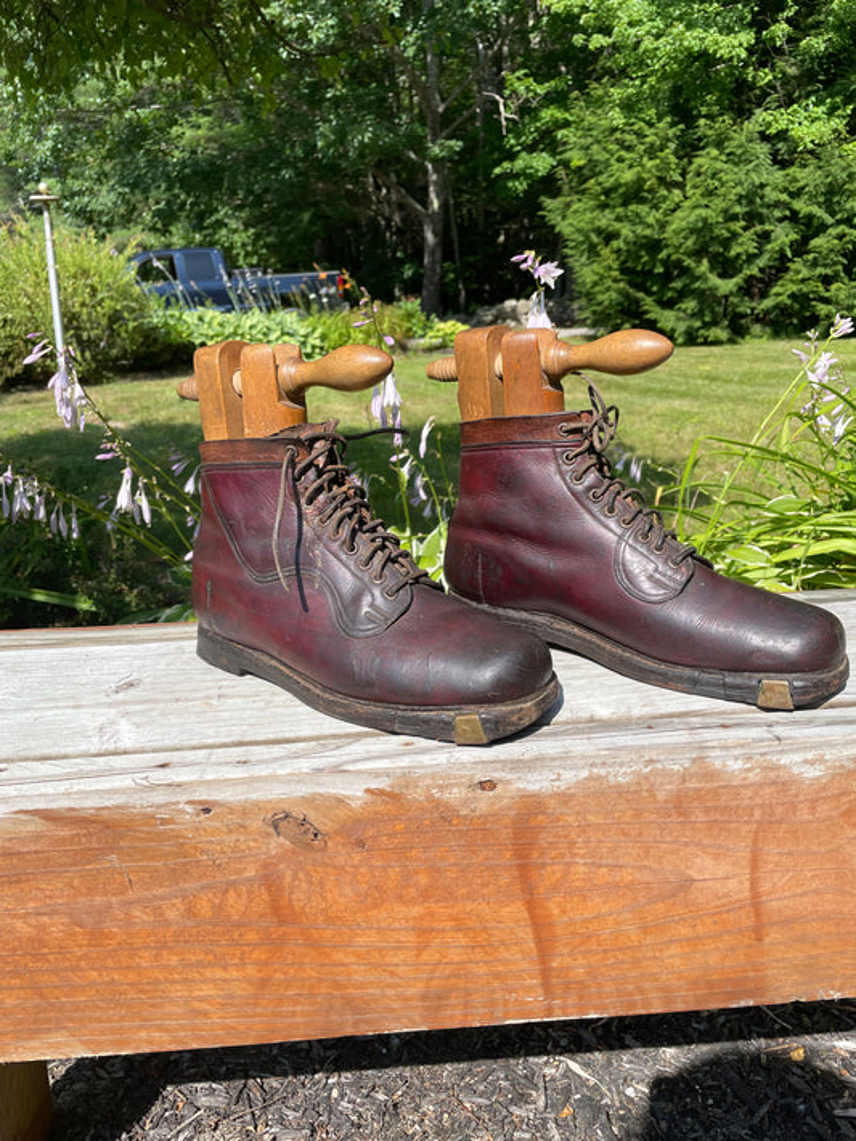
farther from lens, the spot at 190,809 or the burgundy leather boot at 622,570: The burgundy leather boot at 622,570.
the leather sole at 683,676 distance from viewpoint: 94.2 centimeters.
the spot at 606,767 observed depth: 84.4 centimeters.
